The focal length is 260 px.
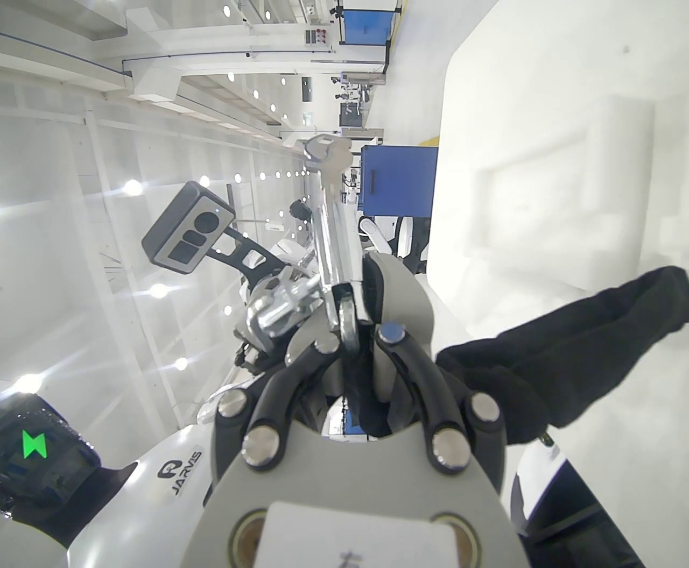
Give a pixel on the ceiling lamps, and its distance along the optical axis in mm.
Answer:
(132, 189), 3636 mm

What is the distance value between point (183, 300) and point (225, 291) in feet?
3.874

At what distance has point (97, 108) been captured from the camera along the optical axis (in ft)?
10.196

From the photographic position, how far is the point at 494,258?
415 millimetres

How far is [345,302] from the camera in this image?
98mm

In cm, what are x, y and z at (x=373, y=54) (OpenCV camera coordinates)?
(43.3, -400.6, 453.2)

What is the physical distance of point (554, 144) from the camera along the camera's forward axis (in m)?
0.274

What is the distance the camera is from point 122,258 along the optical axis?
347.1 centimetres

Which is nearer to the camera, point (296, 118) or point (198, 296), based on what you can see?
point (198, 296)

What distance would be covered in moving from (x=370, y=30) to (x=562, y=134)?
590.9cm

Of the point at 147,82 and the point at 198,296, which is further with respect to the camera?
the point at 198,296

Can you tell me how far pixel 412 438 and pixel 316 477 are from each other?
24 millimetres

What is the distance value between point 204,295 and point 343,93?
17.922 ft

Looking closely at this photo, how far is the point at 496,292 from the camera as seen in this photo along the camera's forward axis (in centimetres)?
42.0

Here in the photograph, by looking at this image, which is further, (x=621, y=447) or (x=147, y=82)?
(x=147, y=82)

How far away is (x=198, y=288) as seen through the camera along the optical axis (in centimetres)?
485.7

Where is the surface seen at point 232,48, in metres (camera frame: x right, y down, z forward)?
(-1.821, -3.462, 3.695)

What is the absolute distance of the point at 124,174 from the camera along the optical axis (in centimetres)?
351.2
